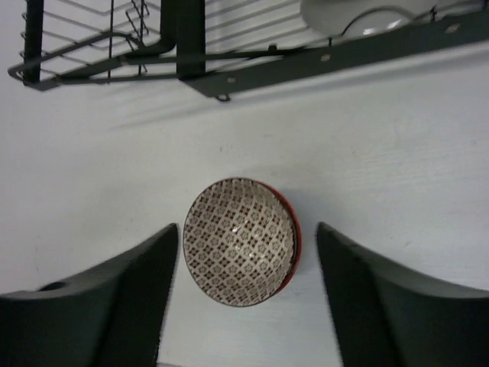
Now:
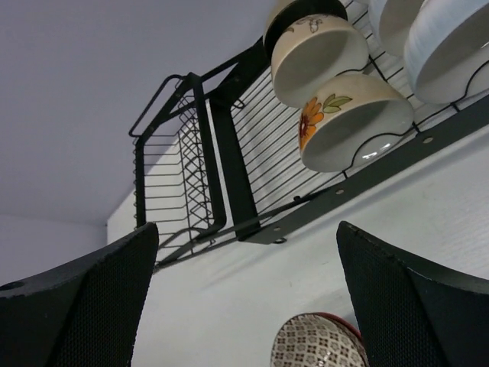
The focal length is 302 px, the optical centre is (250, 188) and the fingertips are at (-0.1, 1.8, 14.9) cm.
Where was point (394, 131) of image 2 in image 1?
[408, 9]
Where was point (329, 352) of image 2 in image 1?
[247, 220]
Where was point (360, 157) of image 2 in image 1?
[356, 28]
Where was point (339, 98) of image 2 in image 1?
out of view
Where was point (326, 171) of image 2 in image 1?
[317, 30]
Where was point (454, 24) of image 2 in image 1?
out of view
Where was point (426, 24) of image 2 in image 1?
out of view
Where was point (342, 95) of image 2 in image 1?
out of view
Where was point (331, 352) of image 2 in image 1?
[248, 221]
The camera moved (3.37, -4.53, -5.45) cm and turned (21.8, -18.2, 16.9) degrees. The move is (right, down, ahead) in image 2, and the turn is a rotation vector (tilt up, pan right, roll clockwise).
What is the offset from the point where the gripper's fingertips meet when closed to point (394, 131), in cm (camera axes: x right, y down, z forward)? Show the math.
Match in image 1: (408, 9)
Lens distortion: small
Without the rotation = (408, 9) rotated by (-21.8, 18.2, -16.9) degrees = (463, 70)
Parallax in x = 463 − 394 = 69 px
Pixels from centre = 463 − 250 = 213 px
Depth = (focal length × move right − pixels from centre × move ahead) / parallax = (302 × 3.37 − 213 × (-5.45)) / 69 = (1017.74 − (-1160.85)) / 69 = 2178.59 / 69 = 31.6 cm
Right of the camera = (x − centre x) × depth / focal length = (394 − 250) × 31.6 / 302 = 15.1 cm
Down from the camera = (y − centre y) × depth / focal length = (131 − 188) × 31.6 / 302 = -6.0 cm
Offset = (right, down, depth) − fingertips = (15.1, -6.0, 31.6) − (-0.1, 1.8, 14.9) = (15.2, -7.8, 16.7) cm
Is that point where the fingertips would close? no
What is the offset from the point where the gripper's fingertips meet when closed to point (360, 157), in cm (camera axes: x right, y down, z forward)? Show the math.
Match in image 1: (356, 28)
Lens distortion: small
Without the rotation = (356, 28) rotated by (-21.8, 18.2, -16.9) degrees = (417, 106)
Parallax in x = 417 − 360 = 57 px
Pixels from centre = 417 − 250 = 167 px
Depth = (focal length × move right − pixels from centre × move ahead) / parallax = (302 × 3.37 − 167 × (-5.45)) / 57 = (1017.74 − (-910.15)) / 57 = 1927.89 / 57 = 33.8 cm
Right of the camera = (x − centre x) × depth / focal length = (360 − 250) × 33.8 / 302 = 12.3 cm
Down from the camera = (y − centre y) × depth / focal length = (157 − 188) × 33.8 / 302 = -3.5 cm
Offset = (right, down, depth) − fingertips = (12.3, -3.5, 33.8) − (-0.1, 1.8, 14.9) = (12.4, -5.3, 18.9) cm
Is that point where the fingertips would close? no
